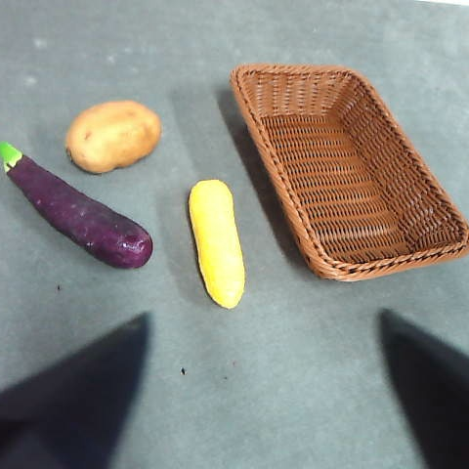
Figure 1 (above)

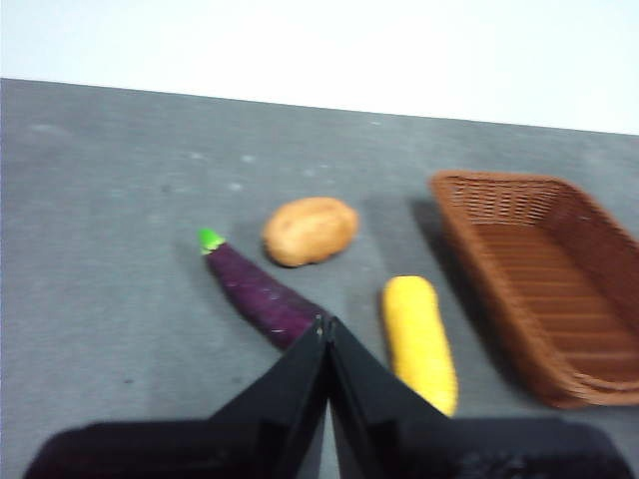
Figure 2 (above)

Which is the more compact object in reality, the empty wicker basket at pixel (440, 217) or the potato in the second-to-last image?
potato

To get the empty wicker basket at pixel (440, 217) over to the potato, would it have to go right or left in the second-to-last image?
left

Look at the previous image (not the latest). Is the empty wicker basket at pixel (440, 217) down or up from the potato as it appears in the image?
down

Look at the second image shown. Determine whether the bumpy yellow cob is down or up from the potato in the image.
down

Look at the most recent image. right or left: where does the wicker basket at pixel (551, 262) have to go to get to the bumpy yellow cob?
left

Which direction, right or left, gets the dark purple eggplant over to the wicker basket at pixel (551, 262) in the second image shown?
right

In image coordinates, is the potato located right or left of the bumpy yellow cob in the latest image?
left

